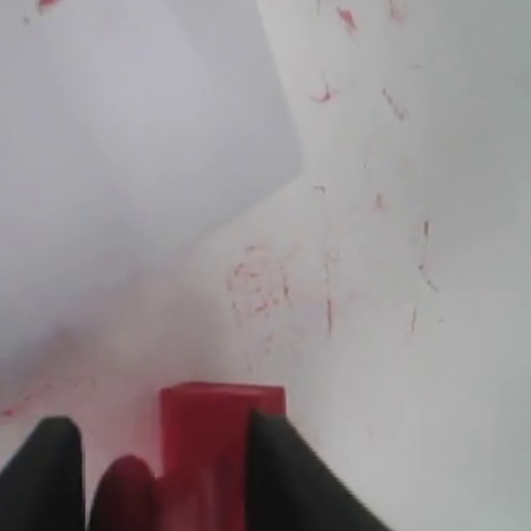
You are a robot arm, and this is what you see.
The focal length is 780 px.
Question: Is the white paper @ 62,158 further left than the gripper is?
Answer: Yes.

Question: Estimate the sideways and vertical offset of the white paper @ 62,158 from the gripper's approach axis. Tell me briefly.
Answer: Shift 0.019 metres left and 0.039 metres up.

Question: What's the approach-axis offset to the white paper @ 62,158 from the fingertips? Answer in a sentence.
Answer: The along-axis distance from the fingertips to the white paper @ 62,158 works out to 0.044 metres.

